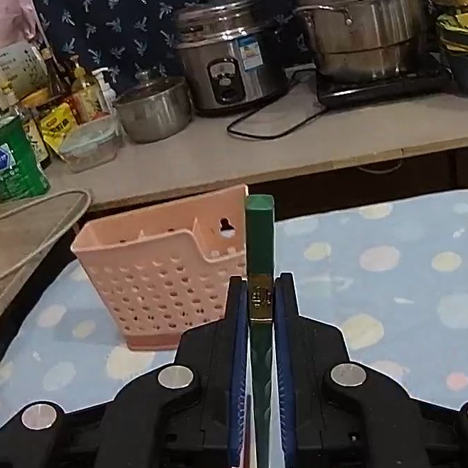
Do you know how wide the small pot at pixel (154, 110) is?
Roughly 17.5 cm
how far is the pink perforated plastic utensil holder at pixel (158, 264) from the small pot at pixel (154, 110) in real life
Roughly 63.8 cm
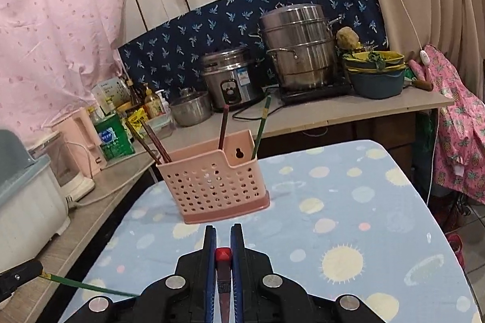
Do you know how wide the pink perforated utensil basket is?
Roughly 18.2 cm
how far is the pink perforated utensil basket at pixel (212, 184) from the blue patterned cloth at pixel (161, 57) in real life
Roughly 107.9 cm
